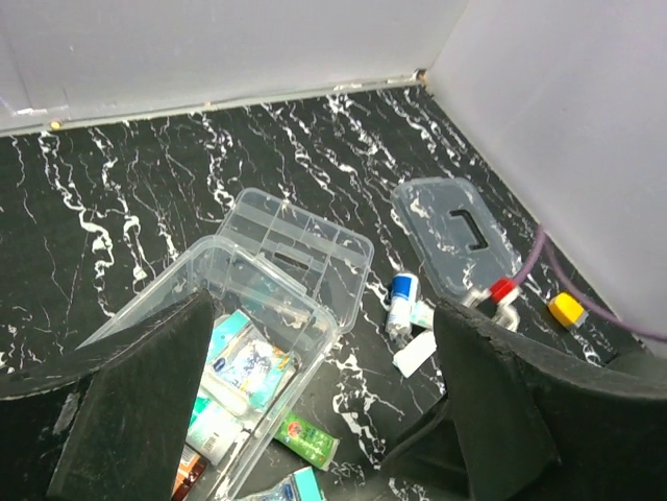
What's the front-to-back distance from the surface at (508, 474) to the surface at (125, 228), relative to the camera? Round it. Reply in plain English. The gap is 42 centimeters.
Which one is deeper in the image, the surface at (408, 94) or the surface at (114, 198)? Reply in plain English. Farther: the surface at (408, 94)
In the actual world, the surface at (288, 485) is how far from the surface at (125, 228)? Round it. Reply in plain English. Looks like 36 centimeters.
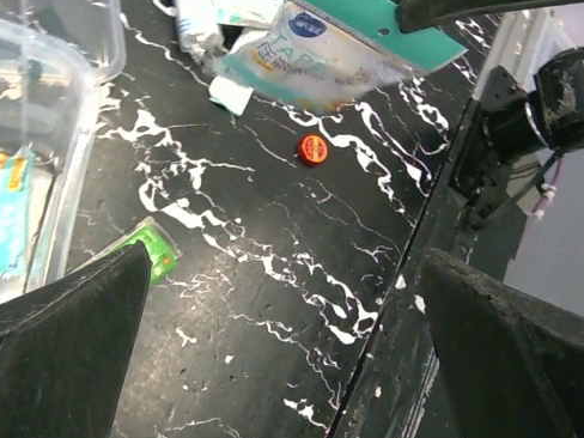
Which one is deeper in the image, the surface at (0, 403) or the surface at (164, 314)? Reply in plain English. Farther: the surface at (164, 314)
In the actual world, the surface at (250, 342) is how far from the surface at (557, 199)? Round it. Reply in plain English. Looks like 44 centimeters.
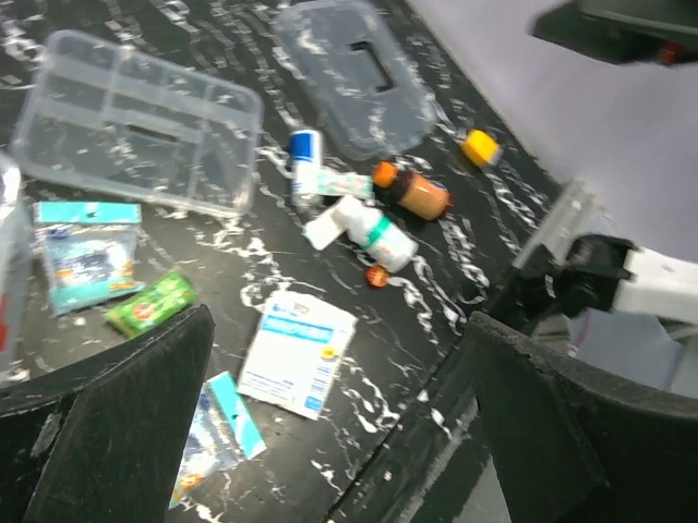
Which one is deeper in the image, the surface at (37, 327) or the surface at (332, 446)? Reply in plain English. Farther: the surface at (332, 446)
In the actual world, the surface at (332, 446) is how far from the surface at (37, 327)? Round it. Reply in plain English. Looks like 28 centimeters.
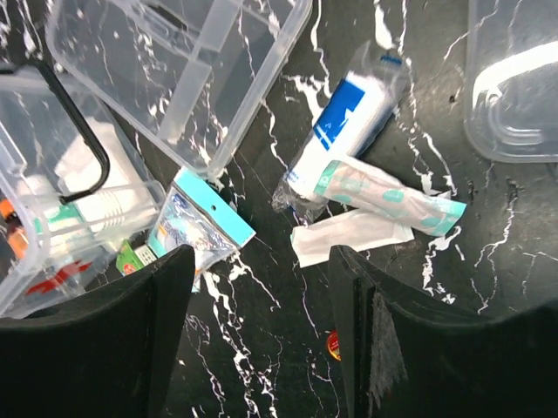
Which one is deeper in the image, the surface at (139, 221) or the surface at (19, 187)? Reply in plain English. Farther: the surface at (139, 221)
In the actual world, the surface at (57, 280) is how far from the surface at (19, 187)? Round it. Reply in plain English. Looks like 14 centimeters.
